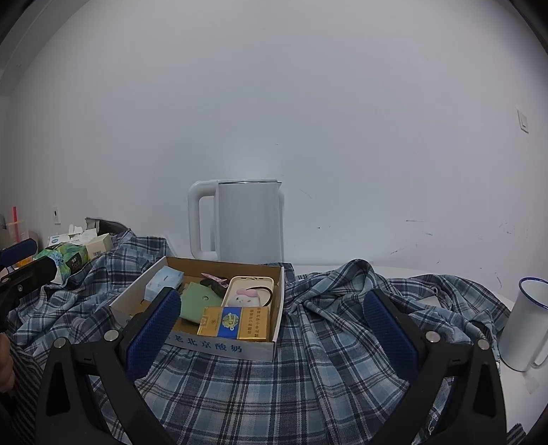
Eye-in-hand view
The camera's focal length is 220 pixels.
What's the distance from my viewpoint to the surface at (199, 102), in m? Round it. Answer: Approx. 0.48 meters.
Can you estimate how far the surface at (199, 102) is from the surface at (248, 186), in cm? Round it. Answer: Approx. 30 centimeters.
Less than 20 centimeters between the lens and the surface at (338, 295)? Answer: No.
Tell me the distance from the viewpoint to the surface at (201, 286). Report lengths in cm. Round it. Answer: Approx. 34 centimeters.
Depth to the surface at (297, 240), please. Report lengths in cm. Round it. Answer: Approx. 54 centimeters.
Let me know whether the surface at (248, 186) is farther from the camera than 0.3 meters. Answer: Yes.
